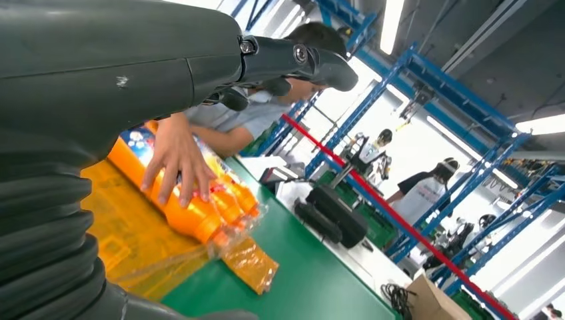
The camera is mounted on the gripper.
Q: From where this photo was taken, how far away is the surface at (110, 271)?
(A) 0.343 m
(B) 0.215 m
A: A
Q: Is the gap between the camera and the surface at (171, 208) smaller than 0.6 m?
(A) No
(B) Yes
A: B
